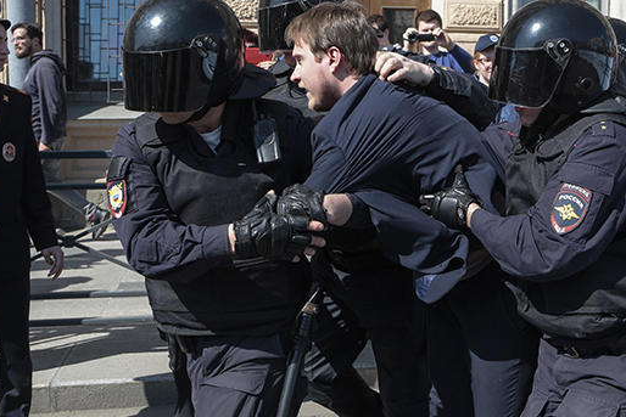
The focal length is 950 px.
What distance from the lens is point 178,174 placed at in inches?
107

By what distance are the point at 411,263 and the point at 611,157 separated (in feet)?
2.26

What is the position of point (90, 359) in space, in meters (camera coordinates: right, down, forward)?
(-1.26, 0.85, 5.31)

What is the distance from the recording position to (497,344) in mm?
2982

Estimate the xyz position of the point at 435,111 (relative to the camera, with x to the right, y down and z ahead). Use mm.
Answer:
(380, -302, 2957)

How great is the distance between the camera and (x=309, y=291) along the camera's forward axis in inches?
118

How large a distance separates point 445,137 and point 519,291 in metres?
0.52

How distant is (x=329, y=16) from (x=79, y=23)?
8.13 meters

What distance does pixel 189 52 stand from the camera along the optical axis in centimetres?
267

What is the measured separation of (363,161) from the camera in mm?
2849

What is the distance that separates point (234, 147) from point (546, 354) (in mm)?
1096

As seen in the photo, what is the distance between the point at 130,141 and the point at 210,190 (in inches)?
11.8

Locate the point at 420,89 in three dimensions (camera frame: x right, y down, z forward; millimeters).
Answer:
(370, -409, 3267)

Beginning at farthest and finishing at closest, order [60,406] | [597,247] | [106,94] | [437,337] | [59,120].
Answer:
1. [106,94]
2. [59,120]
3. [60,406]
4. [437,337]
5. [597,247]

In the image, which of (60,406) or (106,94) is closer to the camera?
(60,406)

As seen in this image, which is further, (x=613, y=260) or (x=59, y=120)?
(x=59, y=120)

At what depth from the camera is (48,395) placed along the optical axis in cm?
481

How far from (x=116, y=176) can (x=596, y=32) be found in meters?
1.44

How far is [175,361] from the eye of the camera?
4.45 meters

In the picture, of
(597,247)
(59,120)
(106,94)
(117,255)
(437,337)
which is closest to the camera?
(597,247)

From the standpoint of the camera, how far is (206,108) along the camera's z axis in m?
2.74

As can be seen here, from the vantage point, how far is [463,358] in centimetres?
317

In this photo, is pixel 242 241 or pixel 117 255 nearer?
pixel 242 241
